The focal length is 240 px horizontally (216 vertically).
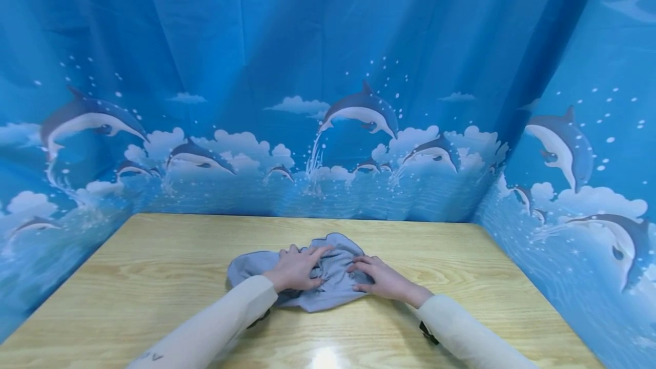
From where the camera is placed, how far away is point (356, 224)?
70.1 cm

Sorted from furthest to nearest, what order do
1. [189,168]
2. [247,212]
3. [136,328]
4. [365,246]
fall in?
[247,212] → [365,246] → [189,168] → [136,328]

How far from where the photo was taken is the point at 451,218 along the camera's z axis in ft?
2.477

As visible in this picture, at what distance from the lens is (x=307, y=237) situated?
62.4 cm

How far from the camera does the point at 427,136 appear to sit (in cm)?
57.7

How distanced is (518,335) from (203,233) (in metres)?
0.716

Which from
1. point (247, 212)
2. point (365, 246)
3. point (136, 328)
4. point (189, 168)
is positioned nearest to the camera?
point (136, 328)

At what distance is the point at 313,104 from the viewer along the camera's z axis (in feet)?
1.701

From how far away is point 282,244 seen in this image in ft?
1.969

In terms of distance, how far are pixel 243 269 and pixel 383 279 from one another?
11.19 inches

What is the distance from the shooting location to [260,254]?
0.527m

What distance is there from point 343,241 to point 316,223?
0.134 meters

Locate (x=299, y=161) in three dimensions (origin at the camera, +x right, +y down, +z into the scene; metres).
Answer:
(-0.073, -0.063, 0.604)

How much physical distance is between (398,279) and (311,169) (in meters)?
0.328

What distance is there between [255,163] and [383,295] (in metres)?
0.427

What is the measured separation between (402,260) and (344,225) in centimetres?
18.6

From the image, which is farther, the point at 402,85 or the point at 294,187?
the point at 294,187

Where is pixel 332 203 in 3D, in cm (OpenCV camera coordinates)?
(1.1, 5.7, 67.3)

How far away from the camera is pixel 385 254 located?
0.613m

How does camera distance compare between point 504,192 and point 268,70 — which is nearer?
point 268,70

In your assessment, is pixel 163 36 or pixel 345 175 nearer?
pixel 163 36

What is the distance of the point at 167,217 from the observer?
25.77 inches

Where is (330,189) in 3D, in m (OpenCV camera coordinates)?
(0.005, 0.013, 0.644)
